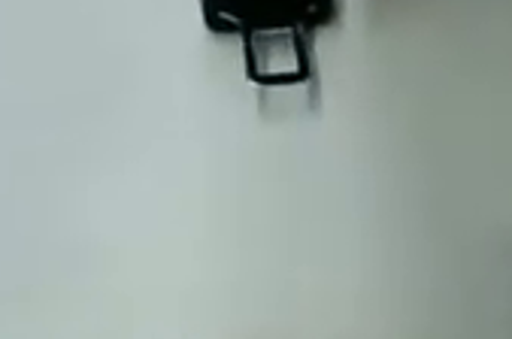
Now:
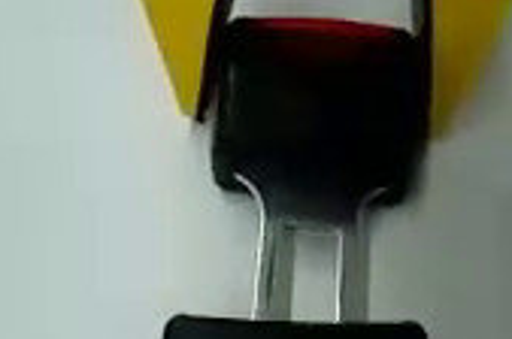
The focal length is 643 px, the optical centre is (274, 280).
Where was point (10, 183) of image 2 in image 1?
[48, 238]
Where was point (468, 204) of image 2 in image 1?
[461, 261]
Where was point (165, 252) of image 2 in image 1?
[189, 305]
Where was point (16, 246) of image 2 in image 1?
[55, 296]
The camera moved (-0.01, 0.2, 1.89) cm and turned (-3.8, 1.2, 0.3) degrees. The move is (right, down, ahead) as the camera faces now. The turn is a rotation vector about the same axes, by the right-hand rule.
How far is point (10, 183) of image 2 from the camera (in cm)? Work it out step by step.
Same point in image 1: (48, 238)
Lens distortion: too large to triangulate
Estimated depth ≈ 16.0 cm
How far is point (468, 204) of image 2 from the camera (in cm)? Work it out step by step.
Same point in image 1: (461, 261)
Lens distortion: too large to triangulate
Estimated depth ≈ 16.0 cm
